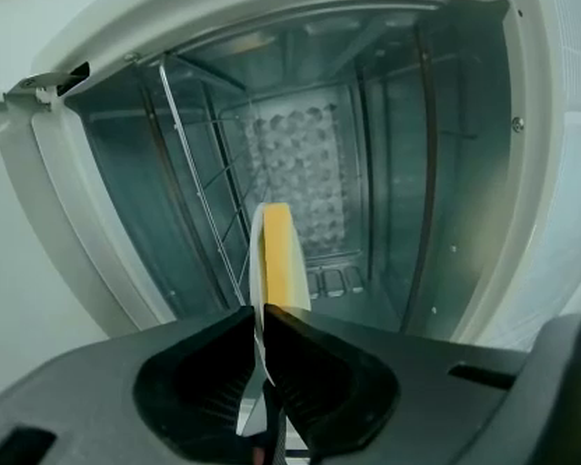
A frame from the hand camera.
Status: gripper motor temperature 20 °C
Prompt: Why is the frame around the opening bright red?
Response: The frame around the opening isn't red; it's a pale, off-white colour.

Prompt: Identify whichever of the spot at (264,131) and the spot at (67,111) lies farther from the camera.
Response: the spot at (264,131)

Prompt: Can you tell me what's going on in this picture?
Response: A dark two-fingered gripper is holding a thin yellow and white item in front of an open, box-like appliance. The inside has shiny metal walls, a wire rack and a patterned panel, and the opening has a pale frame.

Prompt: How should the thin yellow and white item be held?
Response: Gently, without squeezing it hard.

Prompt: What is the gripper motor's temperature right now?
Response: It's 20 °C.

